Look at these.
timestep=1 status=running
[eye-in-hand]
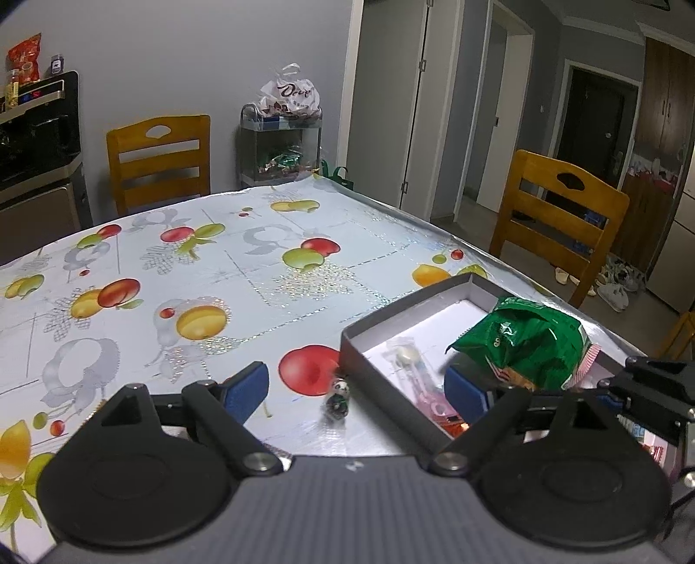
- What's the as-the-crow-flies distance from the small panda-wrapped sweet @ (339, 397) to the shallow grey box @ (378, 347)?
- Approximately 0.071 m.
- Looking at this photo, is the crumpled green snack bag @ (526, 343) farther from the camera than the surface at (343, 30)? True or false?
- False.
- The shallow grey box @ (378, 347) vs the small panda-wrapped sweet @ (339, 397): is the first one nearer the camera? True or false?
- False.
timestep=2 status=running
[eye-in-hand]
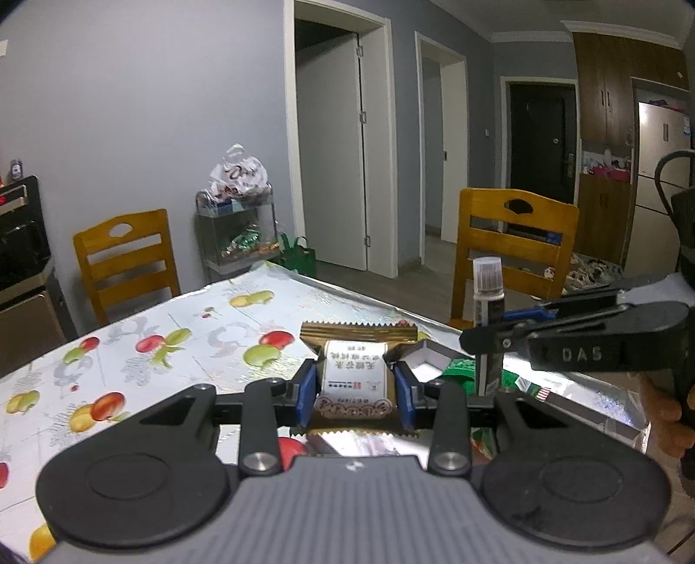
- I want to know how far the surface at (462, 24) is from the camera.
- Approximately 2.347 m.
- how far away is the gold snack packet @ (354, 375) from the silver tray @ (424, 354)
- Approximately 0.279 m.
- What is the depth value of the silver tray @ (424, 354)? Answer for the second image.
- Approximately 0.392 m.
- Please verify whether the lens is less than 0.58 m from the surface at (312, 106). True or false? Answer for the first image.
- False.
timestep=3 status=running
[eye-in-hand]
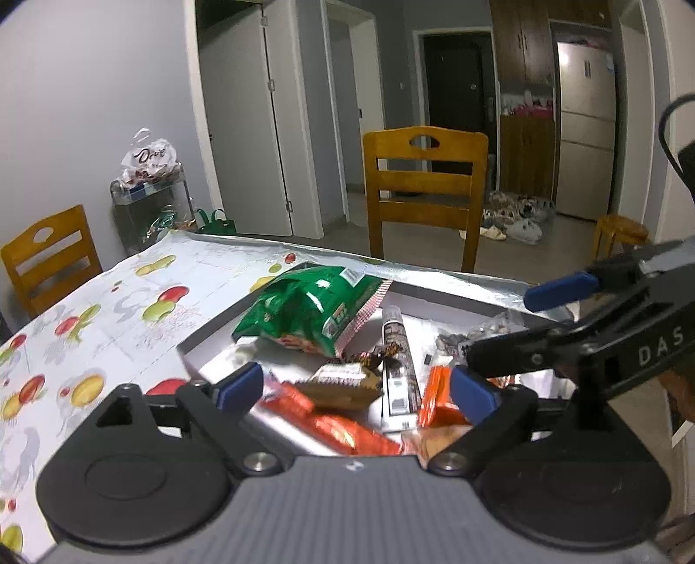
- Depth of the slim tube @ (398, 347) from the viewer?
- Approximately 0.264 m.
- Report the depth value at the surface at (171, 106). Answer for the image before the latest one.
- Approximately 1.098 m.
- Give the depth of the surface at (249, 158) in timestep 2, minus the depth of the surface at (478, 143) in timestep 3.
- 0.467 m.
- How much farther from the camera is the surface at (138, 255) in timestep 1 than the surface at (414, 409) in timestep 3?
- 0.165 m.
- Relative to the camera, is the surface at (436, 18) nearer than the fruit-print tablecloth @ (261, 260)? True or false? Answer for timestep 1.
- False.
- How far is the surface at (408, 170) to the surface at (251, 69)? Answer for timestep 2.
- Approximately 1.459 m.
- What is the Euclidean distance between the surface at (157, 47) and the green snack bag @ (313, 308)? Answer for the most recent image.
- Approximately 1.727 m.
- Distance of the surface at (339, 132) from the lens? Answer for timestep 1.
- Approximately 1.614 m.
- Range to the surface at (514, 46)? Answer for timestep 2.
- Approximately 2.595 m.
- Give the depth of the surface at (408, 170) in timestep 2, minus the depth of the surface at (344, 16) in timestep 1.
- 1.181 m.
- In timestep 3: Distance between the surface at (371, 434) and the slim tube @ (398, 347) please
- Approximately 0.081 m.
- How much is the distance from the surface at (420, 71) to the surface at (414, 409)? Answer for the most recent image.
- Approximately 3.988 m.
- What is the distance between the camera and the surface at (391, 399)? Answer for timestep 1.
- Approximately 0.223 m.
